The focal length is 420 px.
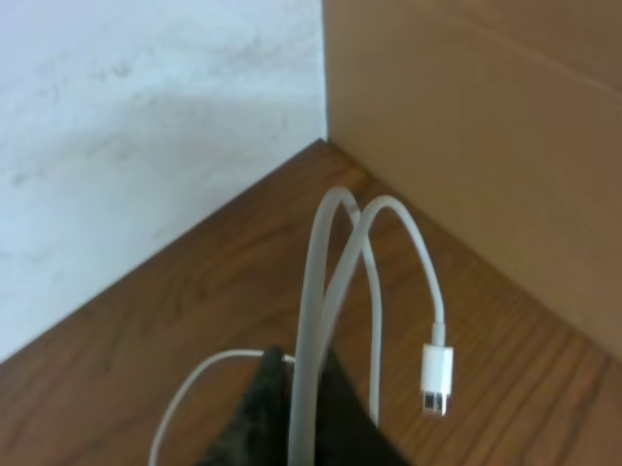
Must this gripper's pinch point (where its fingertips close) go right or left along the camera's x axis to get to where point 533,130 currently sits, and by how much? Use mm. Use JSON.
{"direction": "right", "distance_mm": 131}

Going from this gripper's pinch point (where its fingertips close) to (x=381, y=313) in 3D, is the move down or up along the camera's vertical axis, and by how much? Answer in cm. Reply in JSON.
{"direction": "down", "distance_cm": 2.6}

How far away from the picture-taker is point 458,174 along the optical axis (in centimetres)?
31.1

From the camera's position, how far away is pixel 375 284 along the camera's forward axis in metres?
0.33

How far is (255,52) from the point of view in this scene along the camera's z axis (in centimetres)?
30.1

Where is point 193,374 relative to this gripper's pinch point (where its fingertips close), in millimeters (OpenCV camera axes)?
(-80, 68, 206)

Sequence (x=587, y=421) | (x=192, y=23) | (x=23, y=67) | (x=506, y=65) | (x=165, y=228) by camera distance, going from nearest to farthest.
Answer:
(x=23, y=67) < (x=506, y=65) < (x=192, y=23) < (x=587, y=421) < (x=165, y=228)

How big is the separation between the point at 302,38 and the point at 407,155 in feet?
0.41

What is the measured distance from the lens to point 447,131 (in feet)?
0.96

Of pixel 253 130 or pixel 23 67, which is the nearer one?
pixel 23 67

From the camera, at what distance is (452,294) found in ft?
1.08

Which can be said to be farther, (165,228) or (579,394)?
(165,228)

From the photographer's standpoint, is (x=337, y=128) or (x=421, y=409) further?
(x=337, y=128)

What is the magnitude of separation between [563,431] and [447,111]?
22.1 cm

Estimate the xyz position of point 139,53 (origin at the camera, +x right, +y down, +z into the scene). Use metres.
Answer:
(-0.102, -0.106, 0.242)

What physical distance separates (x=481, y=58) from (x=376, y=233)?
0.530ft

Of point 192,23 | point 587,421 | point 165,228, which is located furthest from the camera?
point 165,228

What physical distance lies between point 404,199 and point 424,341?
0.13 m

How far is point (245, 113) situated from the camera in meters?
0.33

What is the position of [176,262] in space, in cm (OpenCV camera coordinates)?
(-11.4, 2.5, 35.2)

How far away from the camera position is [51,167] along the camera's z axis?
0.24 meters

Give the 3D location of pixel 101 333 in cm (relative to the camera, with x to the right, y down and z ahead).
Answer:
(-16.3, 7.8, 31.9)

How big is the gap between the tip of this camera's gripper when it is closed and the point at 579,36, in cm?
20.5

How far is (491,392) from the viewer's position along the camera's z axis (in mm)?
291

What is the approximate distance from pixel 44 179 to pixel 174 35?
4.65 inches

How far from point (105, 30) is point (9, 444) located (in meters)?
0.28

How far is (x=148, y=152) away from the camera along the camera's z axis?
0.29 metres
